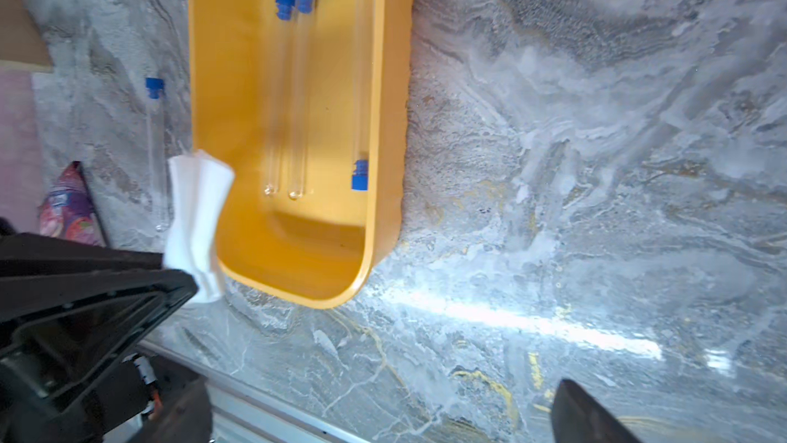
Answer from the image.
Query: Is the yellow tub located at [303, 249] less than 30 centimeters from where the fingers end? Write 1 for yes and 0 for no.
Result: 1
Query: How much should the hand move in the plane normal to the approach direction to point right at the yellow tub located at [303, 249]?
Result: 6.3 centimeters left, then 9.3 centimeters down
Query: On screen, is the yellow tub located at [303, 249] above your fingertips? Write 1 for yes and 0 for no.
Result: 1
